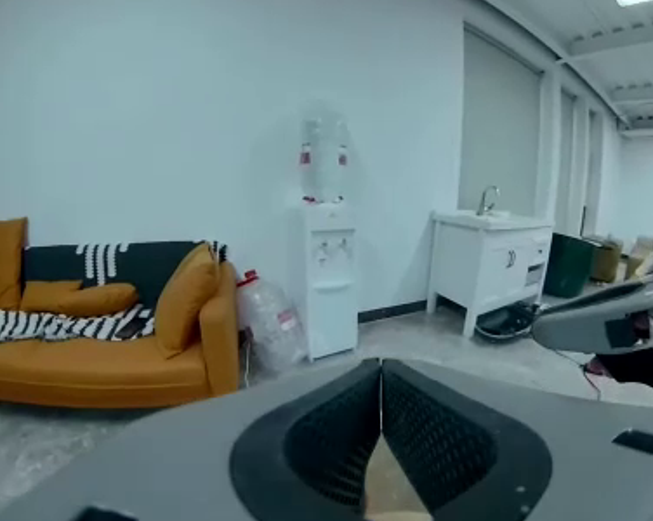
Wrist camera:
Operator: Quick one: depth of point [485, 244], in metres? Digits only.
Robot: 1.48
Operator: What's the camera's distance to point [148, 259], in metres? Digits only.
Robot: 1.34
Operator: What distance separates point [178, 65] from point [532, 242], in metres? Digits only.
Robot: 2.68
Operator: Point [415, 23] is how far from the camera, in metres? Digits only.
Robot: 1.43
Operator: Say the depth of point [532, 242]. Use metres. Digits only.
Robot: 1.66
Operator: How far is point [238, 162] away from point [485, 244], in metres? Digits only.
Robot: 1.59
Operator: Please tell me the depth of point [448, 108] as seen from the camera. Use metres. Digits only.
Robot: 1.71
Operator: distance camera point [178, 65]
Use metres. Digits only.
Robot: 1.16
